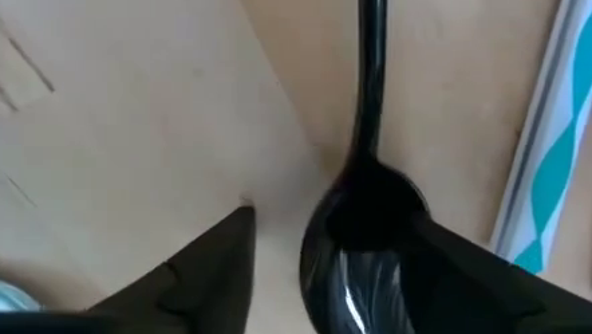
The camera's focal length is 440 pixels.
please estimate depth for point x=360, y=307 Measured from the camera, point x=360, y=307 is 10.8 centimetres away.
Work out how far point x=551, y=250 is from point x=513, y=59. The real-world distance between point x=551, y=250 and point x=513, y=59 is approximately 5.3 centimetres.
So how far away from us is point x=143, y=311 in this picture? The range from the camera to point x=143, y=311 is 5.9 centimetres.
